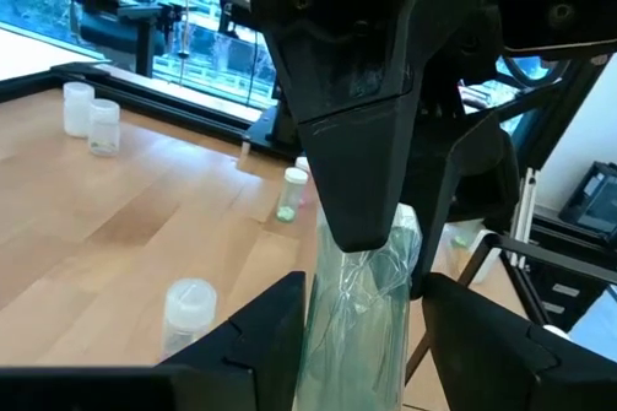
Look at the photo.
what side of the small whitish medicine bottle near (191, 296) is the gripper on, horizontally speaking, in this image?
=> right
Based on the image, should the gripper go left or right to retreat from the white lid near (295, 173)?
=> right
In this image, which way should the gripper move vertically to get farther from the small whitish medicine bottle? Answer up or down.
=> up
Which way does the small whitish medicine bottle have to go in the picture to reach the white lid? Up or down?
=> up
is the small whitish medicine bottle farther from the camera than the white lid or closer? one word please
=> closer
